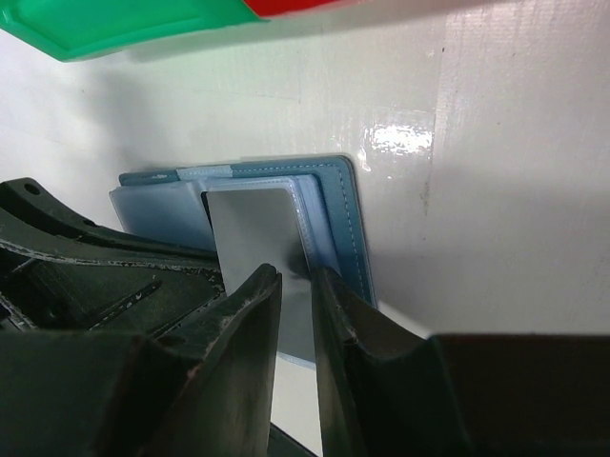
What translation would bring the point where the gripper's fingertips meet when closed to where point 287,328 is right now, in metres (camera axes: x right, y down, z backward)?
(-0.005, 0.030, -0.028)

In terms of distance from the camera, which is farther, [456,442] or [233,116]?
[233,116]

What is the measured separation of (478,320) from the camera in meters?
0.123

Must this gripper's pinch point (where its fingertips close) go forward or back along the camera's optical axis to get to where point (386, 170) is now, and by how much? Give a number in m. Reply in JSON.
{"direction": "back", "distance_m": 0.027}

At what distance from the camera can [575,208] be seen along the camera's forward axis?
0.093 meters

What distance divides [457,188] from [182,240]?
148mm

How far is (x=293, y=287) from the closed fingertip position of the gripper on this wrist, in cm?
1.7

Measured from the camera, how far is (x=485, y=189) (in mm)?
105

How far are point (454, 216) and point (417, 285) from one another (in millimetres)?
31

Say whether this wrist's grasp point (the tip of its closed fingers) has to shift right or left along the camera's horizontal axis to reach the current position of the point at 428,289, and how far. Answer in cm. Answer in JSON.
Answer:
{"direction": "right", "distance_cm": 4.7}

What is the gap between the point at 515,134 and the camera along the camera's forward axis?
0.095m

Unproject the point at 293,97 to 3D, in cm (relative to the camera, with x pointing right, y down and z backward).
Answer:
(-0.3, -4.6, -13.3)

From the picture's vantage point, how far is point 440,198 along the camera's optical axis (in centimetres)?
11.4

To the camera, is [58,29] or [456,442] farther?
[58,29]

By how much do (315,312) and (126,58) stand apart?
0.154 meters

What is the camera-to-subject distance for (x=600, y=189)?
0.291 feet

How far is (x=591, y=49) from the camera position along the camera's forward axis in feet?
0.261

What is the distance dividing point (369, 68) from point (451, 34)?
25 millimetres

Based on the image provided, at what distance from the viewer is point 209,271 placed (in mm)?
183

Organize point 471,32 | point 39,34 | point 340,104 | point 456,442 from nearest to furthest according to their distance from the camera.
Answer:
1. point 456,442
2. point 471,32
3. point 340,104
4. point 39,34

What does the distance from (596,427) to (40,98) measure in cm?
34.1

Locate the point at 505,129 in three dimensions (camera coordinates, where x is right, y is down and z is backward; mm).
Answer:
(52, -25, -96)

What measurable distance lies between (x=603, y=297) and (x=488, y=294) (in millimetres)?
29

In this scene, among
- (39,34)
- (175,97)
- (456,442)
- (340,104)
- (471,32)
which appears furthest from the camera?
(175,97)

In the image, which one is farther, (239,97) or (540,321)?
(239,97)

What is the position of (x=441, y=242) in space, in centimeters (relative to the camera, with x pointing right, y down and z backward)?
(4.5, 0.5, -12.0)

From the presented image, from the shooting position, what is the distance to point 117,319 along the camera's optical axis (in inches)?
6.75
